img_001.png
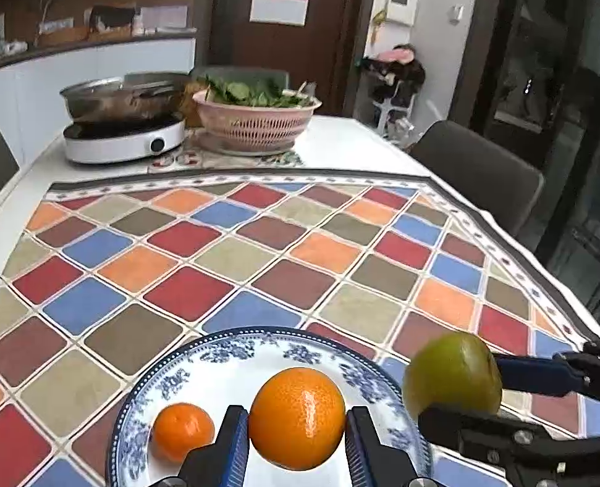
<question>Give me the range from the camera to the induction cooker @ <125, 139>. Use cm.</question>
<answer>59.6 cm</answer>
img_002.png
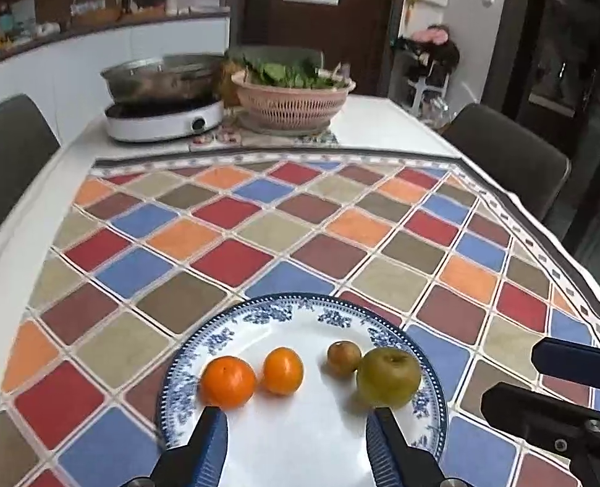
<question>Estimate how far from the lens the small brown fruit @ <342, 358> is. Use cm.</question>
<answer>28.3 cm</answer>
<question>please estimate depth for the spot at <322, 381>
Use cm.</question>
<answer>28.5 cm</answer>
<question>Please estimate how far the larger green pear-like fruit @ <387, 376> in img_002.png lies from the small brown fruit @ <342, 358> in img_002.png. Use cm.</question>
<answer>4.6 cm</answer>
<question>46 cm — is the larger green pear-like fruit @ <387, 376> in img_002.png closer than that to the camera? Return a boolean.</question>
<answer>true</answer>
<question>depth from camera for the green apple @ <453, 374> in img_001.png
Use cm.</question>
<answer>13.4 cm</answer>
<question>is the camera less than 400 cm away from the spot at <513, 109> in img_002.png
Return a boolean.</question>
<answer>true</answer>
